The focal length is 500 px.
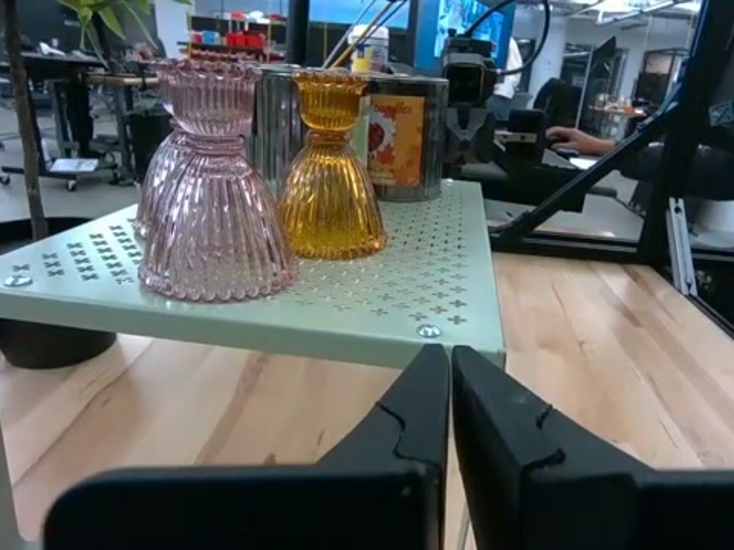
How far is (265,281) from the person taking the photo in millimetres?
213

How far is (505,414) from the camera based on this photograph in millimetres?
72

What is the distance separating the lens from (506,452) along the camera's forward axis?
6.4 cm

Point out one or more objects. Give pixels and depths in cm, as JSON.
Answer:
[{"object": "pink holder", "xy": [214, 193], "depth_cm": 21.2}]

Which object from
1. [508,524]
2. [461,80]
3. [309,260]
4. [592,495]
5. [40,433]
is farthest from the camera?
[461,80]

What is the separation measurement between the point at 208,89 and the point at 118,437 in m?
0.253

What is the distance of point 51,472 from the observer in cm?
31.9

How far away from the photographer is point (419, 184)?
0.376 meters

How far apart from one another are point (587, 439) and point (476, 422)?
0.066ft

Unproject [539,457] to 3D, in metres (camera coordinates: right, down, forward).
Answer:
(0.021, 0.022, 0.059)

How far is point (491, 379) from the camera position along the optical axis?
8.5 cm

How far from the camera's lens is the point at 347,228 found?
257 millimetres

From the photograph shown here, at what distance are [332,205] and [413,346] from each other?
104 millimetres

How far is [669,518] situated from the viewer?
35 mm

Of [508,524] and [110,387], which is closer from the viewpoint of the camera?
[508,524]

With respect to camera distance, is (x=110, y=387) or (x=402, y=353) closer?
(x=402, y=353)

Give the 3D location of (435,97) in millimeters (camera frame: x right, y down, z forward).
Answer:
(51, -132, 363)

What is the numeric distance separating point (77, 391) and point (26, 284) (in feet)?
0.697
